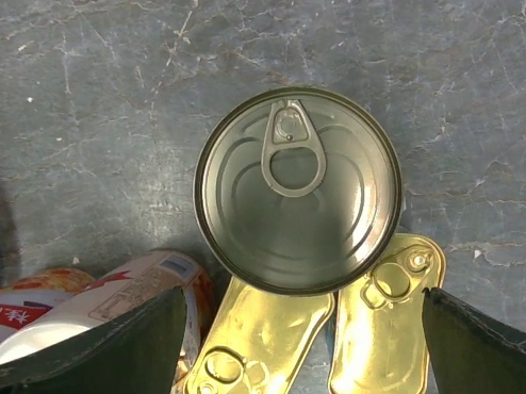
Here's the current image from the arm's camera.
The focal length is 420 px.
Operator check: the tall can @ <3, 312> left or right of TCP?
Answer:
Left.
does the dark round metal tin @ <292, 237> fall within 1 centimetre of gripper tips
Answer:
No.
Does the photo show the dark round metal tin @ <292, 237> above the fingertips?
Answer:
Yes.
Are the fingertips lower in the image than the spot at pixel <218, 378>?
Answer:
No.
